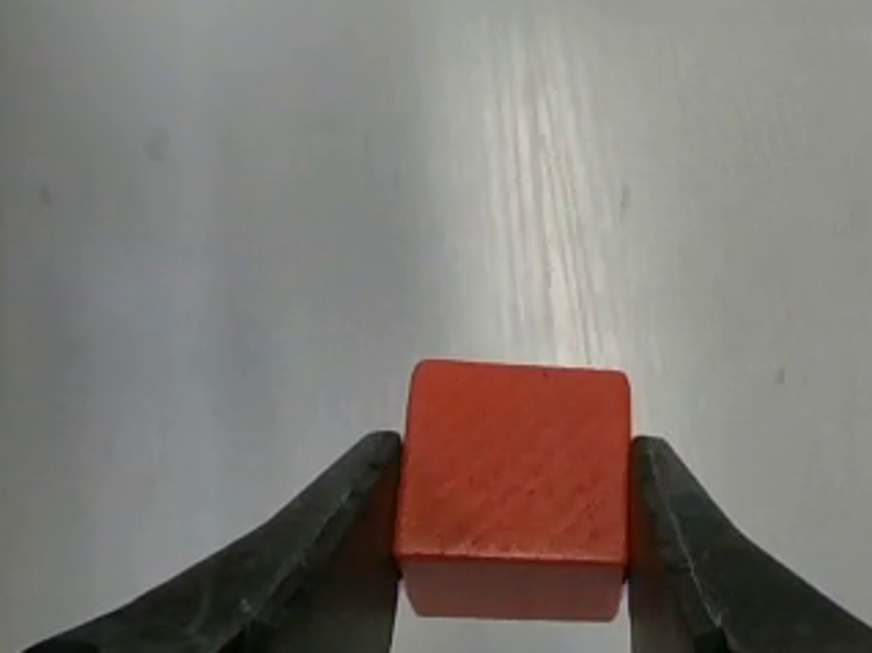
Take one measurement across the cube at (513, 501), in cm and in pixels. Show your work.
Physical size ≈ 3.5 cm
Edges: (508, 619), (519, 367)
Size in pixels = sqrt((519 - 508)^2 + (619 - 367)^2) = 252 px
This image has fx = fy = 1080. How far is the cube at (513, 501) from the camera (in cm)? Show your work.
Depth = focal length * physical size / size in pixels = 1080 * 3.5 / 252 = 15.0 cm
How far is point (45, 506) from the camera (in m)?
0.33
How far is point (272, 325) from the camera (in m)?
0.35
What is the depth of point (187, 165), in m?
0.36
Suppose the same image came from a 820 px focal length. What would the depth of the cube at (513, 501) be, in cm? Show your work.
Depth = focal length * physical size / size in pixels = 820 * 3.5 / 252 = 11.4 cm
